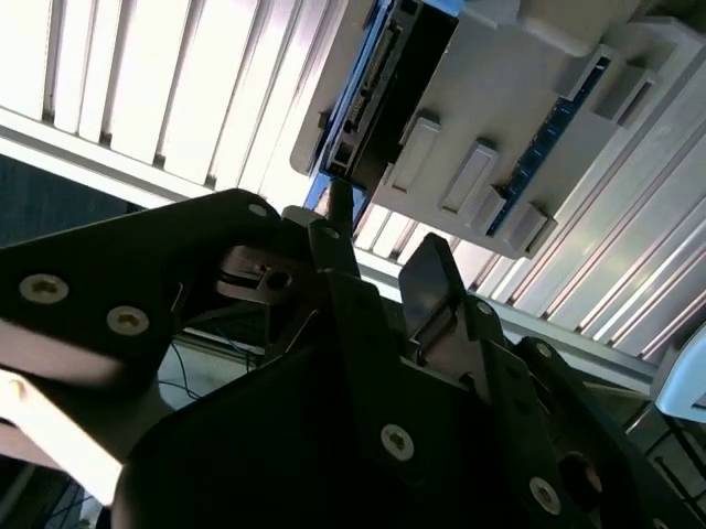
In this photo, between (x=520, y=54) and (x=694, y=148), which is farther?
(x=694, y=148)

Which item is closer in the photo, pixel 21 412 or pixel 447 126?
pixel 21 412

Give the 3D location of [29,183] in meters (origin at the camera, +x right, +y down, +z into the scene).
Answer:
(-0.902, -0.220, 1.208)

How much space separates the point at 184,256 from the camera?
88 mm

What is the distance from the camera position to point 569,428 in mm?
99

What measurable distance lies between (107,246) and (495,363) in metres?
0.080

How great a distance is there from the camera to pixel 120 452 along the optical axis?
60mm

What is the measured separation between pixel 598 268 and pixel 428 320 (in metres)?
0.314

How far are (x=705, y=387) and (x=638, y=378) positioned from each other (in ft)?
0.182

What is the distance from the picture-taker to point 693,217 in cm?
35.1

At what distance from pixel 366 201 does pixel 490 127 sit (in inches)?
6.82

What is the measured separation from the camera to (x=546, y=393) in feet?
0.352

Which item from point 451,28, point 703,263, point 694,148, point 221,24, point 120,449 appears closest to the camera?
point 120,449

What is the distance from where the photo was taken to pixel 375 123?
6.39 inches

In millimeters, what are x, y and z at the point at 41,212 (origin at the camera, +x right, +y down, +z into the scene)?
(-901, -145, 1253)

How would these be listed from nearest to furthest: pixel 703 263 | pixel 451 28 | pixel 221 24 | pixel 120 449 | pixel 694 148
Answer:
1. pixel 120 449
2. pixel 451 28
3. pixel 221 24
4. pixel 694 148
5. pixel 703 263

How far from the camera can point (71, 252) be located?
0.074 m

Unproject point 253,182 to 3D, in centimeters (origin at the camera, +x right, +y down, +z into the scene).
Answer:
(-7.6, -6.1, 33.6)

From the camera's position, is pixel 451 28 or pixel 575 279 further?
pixel 575 279

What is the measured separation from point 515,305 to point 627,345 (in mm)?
129

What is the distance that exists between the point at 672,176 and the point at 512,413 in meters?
0.347

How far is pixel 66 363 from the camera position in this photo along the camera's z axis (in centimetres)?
6.2

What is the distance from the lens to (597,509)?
85 mm
